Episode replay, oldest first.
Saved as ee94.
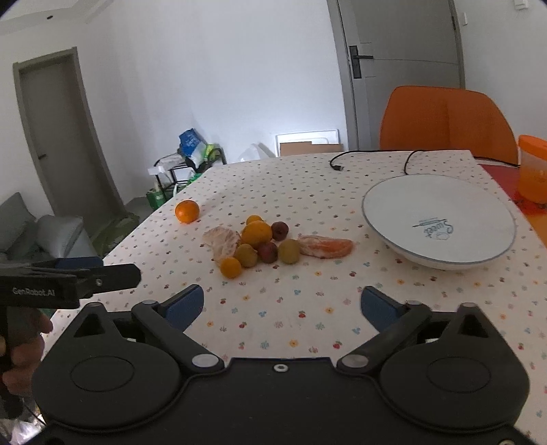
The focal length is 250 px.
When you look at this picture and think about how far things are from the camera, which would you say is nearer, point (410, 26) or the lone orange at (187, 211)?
Pretty sure it's the lone orange at (187, 211).
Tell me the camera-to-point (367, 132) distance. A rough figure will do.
Approximately 161 cm.
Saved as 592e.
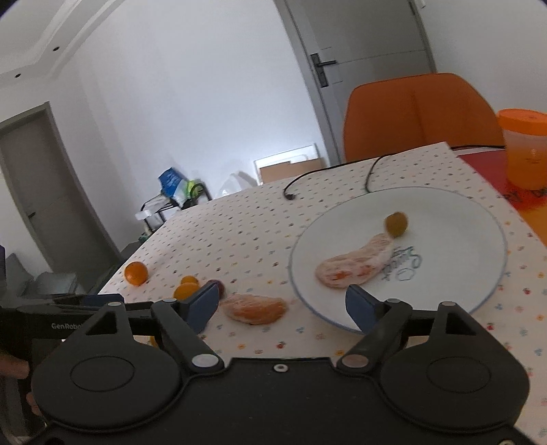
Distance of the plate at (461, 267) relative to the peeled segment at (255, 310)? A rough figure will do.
I'd say 20 cm.
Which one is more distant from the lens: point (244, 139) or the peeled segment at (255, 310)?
Point (244, 139), by depth.
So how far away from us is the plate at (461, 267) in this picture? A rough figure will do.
19 cm.
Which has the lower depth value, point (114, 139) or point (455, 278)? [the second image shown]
Point (455, 278), it seems.
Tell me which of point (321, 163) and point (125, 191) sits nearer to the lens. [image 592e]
Point (321, 163) is nearer.
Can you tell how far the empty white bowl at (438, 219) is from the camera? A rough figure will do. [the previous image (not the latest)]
Roughly 30 cm.
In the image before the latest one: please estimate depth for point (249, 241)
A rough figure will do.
32 cm.
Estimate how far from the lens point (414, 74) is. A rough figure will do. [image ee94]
Roughly 128 cm from the viewpoint.
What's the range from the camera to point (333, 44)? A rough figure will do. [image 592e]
I'd say 128 cm.
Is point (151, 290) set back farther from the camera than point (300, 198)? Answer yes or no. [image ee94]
no
